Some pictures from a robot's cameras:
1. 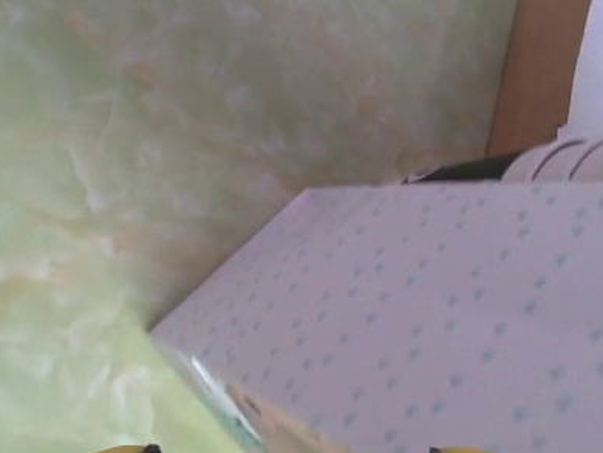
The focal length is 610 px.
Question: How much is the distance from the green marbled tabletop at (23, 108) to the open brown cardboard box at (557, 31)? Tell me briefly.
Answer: Around 29.7 centimetres, point to point.

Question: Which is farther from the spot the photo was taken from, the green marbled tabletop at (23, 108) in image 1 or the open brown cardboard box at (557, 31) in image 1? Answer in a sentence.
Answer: It's the open brown cardboard box.

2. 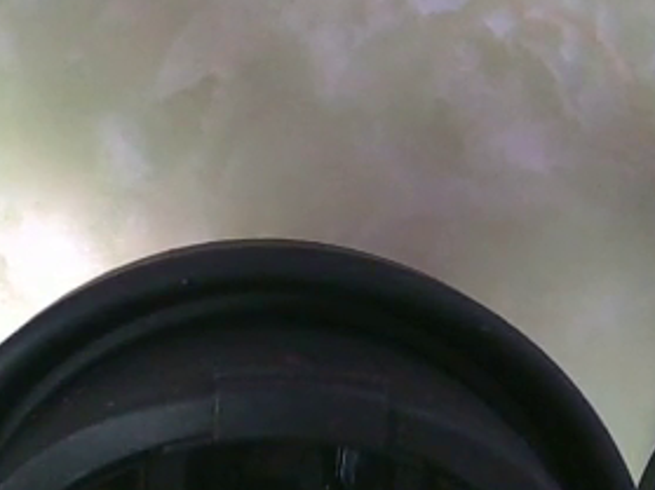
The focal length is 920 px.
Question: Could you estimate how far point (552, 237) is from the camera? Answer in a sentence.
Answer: It's roughly 21.2 centimetres from the lens.

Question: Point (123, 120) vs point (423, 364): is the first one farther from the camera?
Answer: Yes

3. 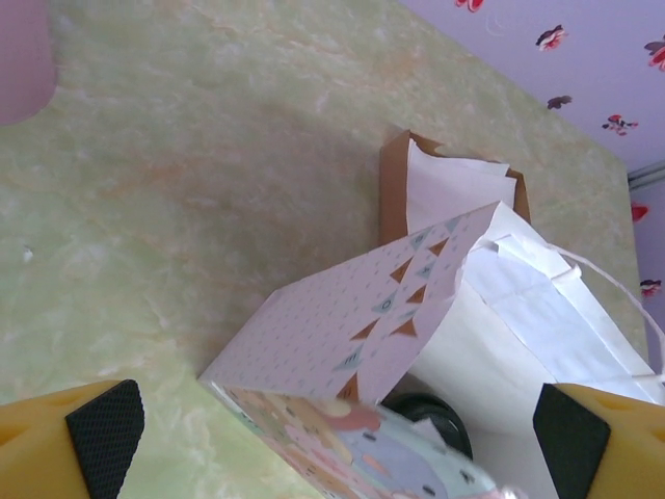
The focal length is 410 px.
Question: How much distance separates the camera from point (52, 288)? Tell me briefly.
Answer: Close to 31.9 centimetres.

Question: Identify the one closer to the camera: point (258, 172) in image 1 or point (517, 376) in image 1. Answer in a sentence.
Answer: The nearer one is point (517, 376) in image 1.

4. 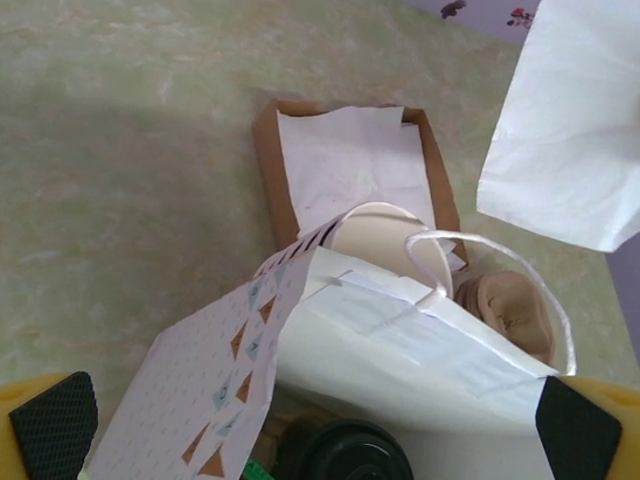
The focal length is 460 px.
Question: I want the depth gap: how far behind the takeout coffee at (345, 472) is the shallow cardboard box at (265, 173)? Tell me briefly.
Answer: Close to 18.2 centimetres.

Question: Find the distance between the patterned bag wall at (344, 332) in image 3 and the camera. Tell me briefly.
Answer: Close to 19.6 centimetres.

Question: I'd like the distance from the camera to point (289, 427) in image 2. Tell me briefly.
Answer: 7.9 centimetres or so.

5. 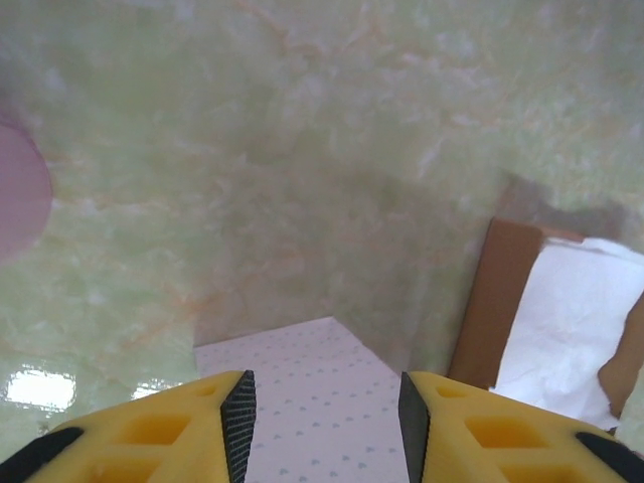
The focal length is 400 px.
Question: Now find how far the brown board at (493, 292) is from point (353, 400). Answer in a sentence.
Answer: It comes to 20.0 centimetres.

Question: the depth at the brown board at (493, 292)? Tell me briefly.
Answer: About 35.6 centimetres from the camera.

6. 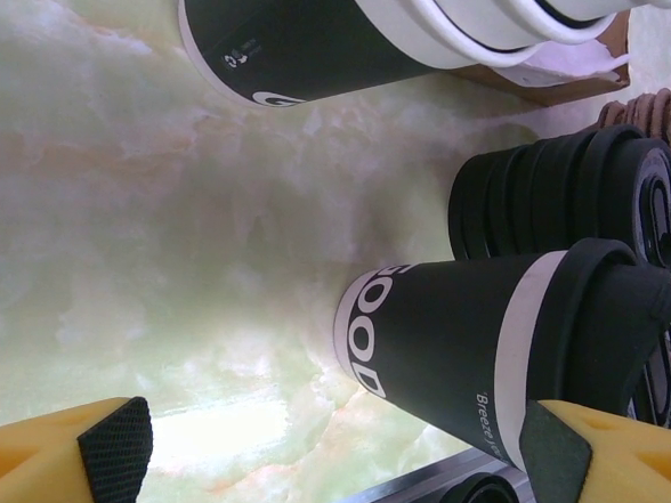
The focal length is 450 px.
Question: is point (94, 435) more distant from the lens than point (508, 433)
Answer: No

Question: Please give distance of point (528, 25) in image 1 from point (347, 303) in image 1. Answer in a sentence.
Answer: I get 26.8 centimetres.

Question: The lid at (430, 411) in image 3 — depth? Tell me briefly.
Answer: Around 30.5 centimetres.

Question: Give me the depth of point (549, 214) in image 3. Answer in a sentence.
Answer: The camera is 68.3 centimetres from point (549, 214) in image 3.

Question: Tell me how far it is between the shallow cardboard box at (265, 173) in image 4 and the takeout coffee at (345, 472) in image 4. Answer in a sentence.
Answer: That's roughly 29.0 centimetres.

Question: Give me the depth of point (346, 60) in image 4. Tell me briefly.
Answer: About 60.3 centimetres from the camera.

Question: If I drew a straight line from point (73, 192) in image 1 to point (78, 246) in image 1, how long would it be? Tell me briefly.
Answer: Straight line: 2.4 centimetres.

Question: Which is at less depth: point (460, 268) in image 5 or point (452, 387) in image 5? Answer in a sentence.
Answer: Point (452, 387) in image 5 is closer.

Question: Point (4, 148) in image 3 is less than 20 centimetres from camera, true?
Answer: No

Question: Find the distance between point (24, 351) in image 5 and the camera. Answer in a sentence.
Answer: The depth is 24.7 centimetres.

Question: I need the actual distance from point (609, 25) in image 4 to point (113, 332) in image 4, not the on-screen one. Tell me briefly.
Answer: roughly 41.1 centimetres

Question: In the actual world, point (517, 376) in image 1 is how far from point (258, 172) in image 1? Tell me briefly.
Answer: Somewhere around 19.1 centimetres.

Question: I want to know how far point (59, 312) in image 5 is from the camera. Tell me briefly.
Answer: Around 25.0 centimetres.

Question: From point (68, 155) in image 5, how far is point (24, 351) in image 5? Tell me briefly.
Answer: ~12.7 centimetres

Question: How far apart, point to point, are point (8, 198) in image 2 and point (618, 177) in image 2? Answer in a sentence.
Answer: It's about 13.9 centimetres.

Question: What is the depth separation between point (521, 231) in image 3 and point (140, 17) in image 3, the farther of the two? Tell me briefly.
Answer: Just about 22.2 centimetres.

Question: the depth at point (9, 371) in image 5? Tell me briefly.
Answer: 24.6 centimetres from the camera.

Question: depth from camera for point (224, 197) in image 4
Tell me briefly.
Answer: Depth: 45.6 centimetres.

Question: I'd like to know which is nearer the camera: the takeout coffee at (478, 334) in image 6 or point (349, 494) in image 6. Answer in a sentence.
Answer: The closer one is the takeout coffee at (478, 334) in image 6.

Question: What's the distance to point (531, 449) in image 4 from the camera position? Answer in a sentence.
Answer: Its depth is about 27.7 centimetres.

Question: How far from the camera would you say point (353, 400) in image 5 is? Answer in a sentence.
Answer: It's about 21.6 centimetres away.

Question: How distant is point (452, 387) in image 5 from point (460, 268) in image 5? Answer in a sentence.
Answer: It's about 31.1 centimetres.

